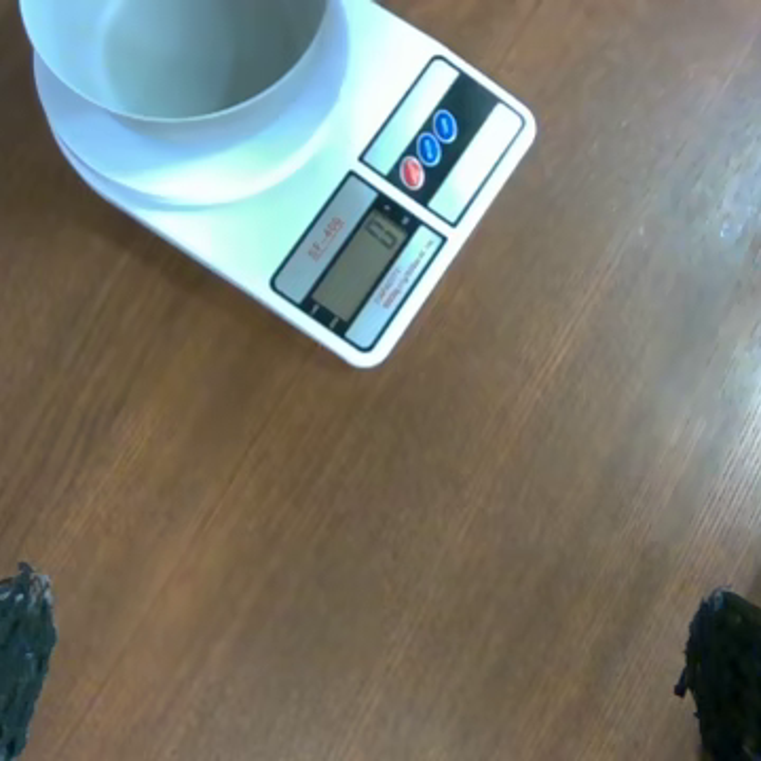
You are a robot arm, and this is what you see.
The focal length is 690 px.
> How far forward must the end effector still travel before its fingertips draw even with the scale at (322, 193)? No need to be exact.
25 centimeters
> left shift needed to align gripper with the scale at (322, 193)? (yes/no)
yes
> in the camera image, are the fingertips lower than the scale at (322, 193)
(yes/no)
yes
